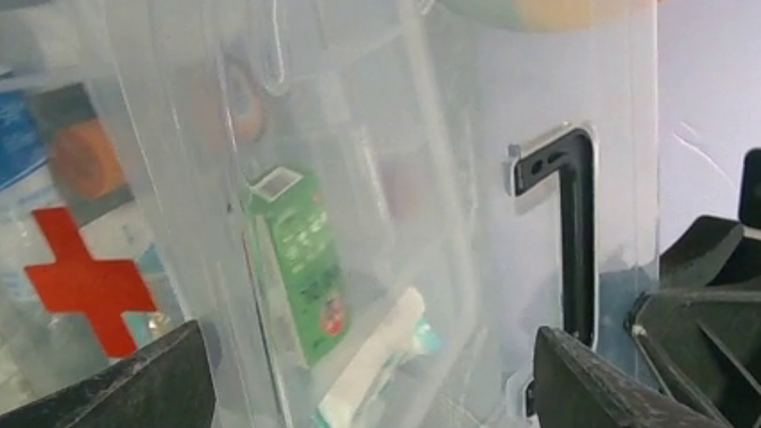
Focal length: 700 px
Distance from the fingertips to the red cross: 124 mm.
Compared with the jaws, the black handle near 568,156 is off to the right.
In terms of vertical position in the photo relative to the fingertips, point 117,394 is further down.
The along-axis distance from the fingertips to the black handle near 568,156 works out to 64 mm.
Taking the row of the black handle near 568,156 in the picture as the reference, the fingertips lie below it.
